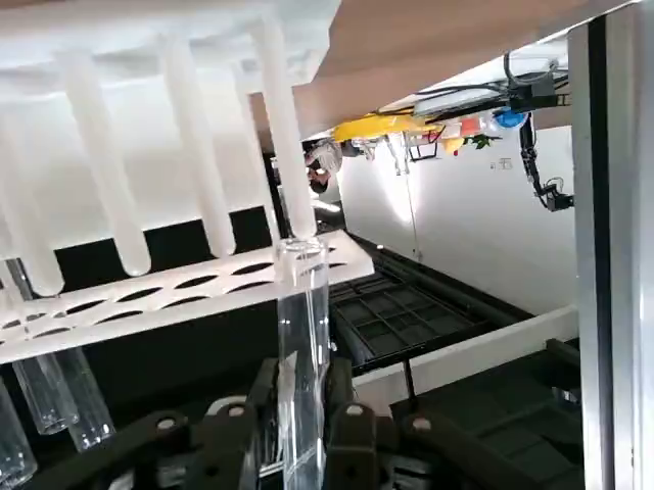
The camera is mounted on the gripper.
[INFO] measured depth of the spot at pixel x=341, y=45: 7.7 in.
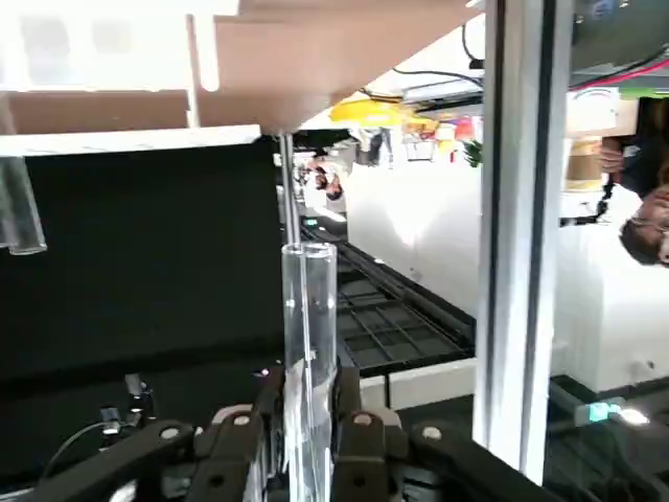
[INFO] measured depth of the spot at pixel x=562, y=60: 9.9 in.
